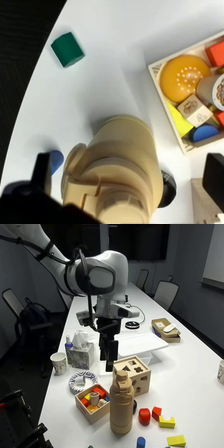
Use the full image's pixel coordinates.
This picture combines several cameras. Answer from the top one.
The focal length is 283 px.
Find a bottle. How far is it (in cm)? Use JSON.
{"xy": [121, 149], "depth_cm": 25.7}
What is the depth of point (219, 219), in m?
0.324
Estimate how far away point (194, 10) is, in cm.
41.6
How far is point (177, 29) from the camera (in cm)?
42.6
